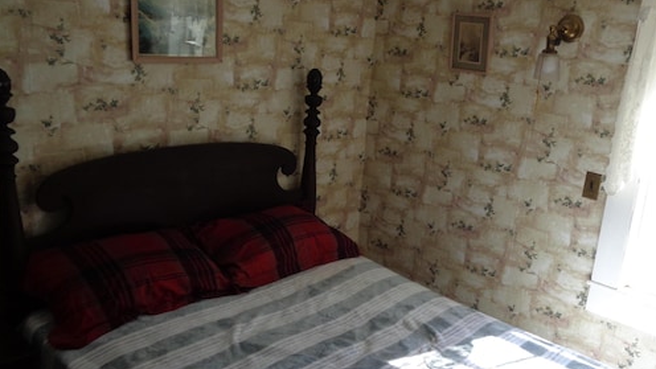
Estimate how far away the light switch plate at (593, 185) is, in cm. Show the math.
Edge pixels: (595, 172), (588, 199)
True size ≈ 13.4 cm
Apparent size = √((595 - 588)² + (199 - 172)²) = 28 px
Focal length ≈ 610 px
Depth = focal length × true size / apparent size = 610 × 13.4 / 28 = 291.9 cm
